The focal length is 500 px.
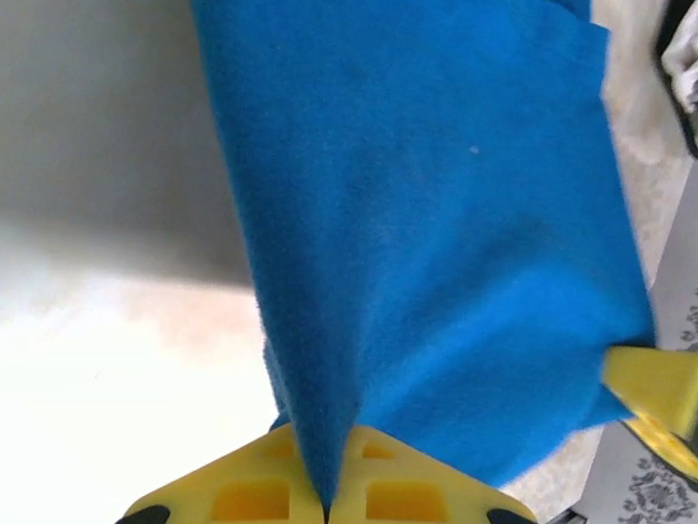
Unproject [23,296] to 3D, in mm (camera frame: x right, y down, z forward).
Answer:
(-77, 8, 113)

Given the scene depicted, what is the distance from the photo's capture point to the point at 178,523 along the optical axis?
0.193 feet

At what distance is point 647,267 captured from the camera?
0.589 meters

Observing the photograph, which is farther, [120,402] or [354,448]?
[120,402]

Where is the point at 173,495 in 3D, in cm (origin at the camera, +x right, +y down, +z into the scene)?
(-2.4, 3.1, 6.5)

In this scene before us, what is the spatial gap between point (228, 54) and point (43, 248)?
6.5cm

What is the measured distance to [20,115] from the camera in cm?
10.5

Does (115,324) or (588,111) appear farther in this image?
(588,111)

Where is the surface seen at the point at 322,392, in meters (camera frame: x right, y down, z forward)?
(-0.004, 0.021, 0.080)

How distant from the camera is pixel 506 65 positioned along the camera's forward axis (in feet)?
0.694

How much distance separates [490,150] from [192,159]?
0.398 ft

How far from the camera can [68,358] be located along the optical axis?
4.89 inches

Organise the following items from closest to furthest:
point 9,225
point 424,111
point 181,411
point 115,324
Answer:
point 9,225
point 115,324
point 181,411
point 424,111

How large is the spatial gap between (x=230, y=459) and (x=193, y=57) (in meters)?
0.104

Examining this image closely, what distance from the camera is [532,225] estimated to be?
0.698 ft

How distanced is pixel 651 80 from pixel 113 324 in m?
0.461

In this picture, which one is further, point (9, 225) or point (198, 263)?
point (198, 263)

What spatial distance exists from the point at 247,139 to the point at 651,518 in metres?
0.767

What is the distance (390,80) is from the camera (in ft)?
0.549

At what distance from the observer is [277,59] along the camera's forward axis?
0.136m

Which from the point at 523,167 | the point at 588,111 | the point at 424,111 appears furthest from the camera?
the point at 588,111

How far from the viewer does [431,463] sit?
0.077m

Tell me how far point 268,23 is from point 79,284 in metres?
0.085
